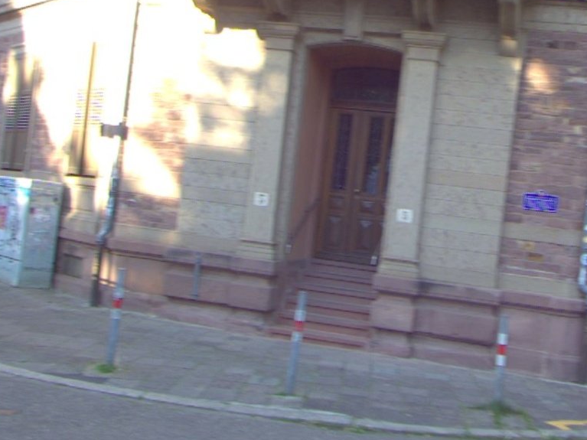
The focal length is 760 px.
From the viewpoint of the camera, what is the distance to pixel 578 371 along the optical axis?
903 centimetres

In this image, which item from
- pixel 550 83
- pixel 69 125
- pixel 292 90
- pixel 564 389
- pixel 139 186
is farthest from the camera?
pixel 69 125

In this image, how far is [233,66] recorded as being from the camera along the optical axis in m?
10.5

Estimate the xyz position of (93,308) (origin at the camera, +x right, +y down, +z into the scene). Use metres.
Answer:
(-2.76, 1.21, 11.09)

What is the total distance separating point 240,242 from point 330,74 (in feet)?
9.69

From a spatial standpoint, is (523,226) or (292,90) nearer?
(523,226)

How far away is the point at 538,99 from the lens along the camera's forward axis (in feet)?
30.4

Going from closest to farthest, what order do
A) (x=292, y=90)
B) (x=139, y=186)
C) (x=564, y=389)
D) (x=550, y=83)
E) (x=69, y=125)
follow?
(x=564, y=389), (x=550, y=83), (x=292, y=90), (x=139, y=186), (x=69, y=125)

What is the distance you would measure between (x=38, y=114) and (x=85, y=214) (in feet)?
8.38

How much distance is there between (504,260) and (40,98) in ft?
27.9

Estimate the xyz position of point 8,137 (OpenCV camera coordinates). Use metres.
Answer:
(-5.07, -1.42, 14.51)

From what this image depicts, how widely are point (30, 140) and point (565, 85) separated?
912 centimetres

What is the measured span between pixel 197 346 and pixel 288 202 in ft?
7.50

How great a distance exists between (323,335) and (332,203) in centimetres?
233

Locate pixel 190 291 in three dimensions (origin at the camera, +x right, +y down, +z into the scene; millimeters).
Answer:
(-1354, 946, 10530)

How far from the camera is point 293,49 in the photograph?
10215 millimetres

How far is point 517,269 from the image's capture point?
9.30m

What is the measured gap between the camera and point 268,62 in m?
10.2

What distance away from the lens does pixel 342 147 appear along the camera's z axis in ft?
44.4

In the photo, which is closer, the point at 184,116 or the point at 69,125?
the point at 184,116

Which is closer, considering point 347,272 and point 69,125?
point 347,272

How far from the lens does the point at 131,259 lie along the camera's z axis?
1102 cm

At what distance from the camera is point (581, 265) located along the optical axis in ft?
29.9
